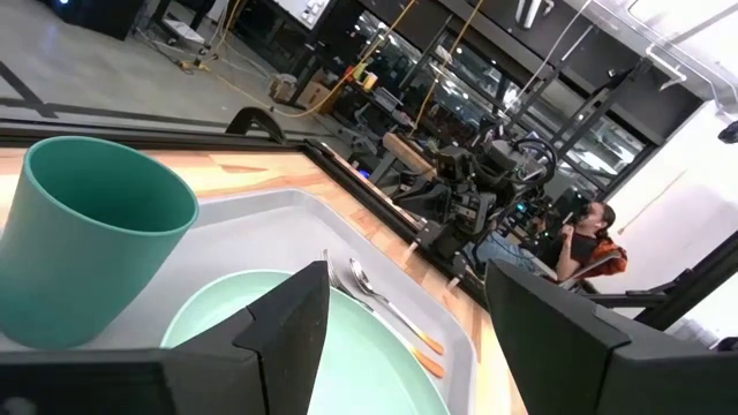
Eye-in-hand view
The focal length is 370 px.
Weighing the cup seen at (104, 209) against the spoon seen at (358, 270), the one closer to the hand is the cup.
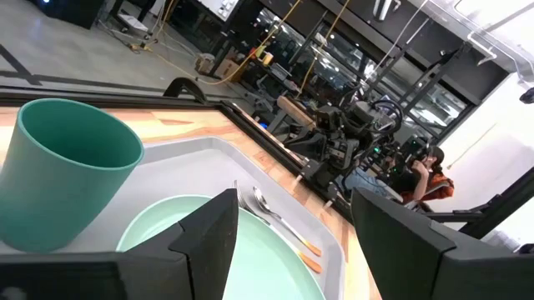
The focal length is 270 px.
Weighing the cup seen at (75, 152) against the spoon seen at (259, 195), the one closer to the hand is the cup.
